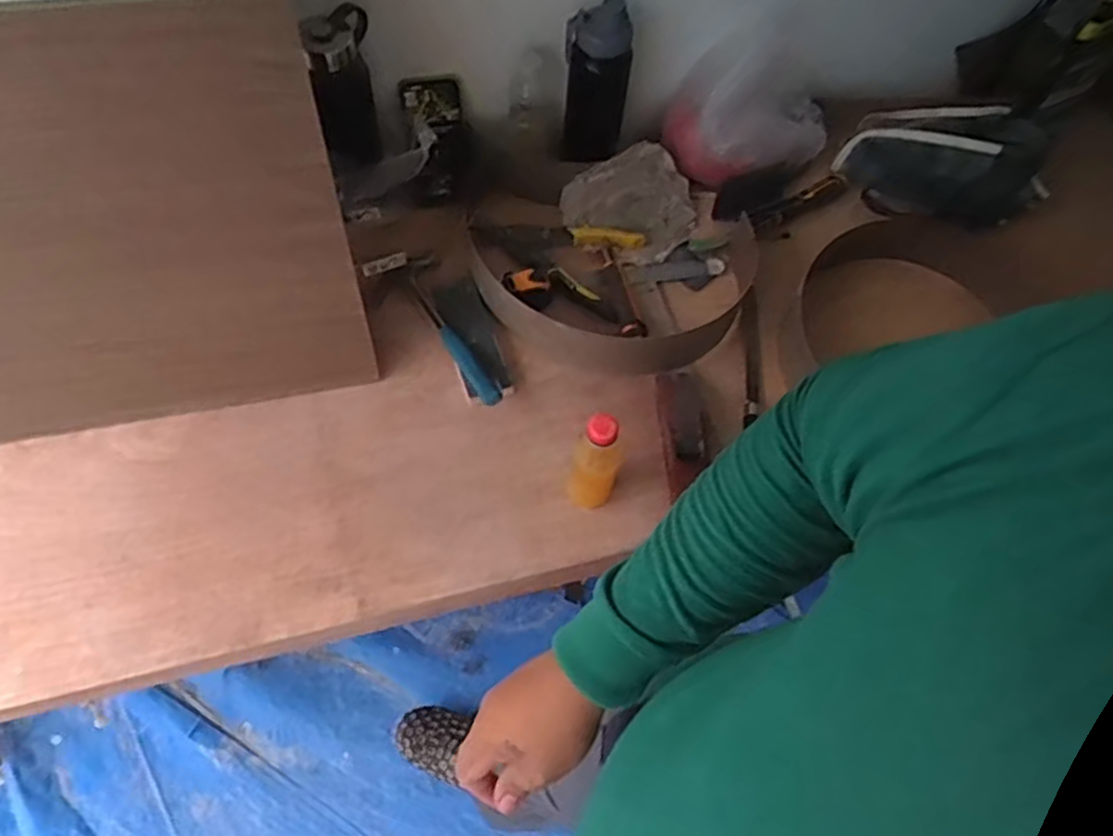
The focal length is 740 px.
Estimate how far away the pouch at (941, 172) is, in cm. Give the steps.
Edge pixels: (830, 165), (1042, 165)
Actual size ≈ 30.0 cm
Size in pixels = 1042 - 830 = 212 px
Depth = focal length * actual size / size in pixels = 740 * 30.0 / 212 = 104.7 cm
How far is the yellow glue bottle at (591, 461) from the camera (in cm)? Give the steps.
Edge pixels: (611, 415), (583, 508)
Actual size ≈ 10.3 cm
Size in pixels = sqrt((611 - 583)^2 + (508 - 415)^2) = 97 px
Depth = focal length * actual size / size in pixels = 740 * 10.3 / 97 = 78.6 cm
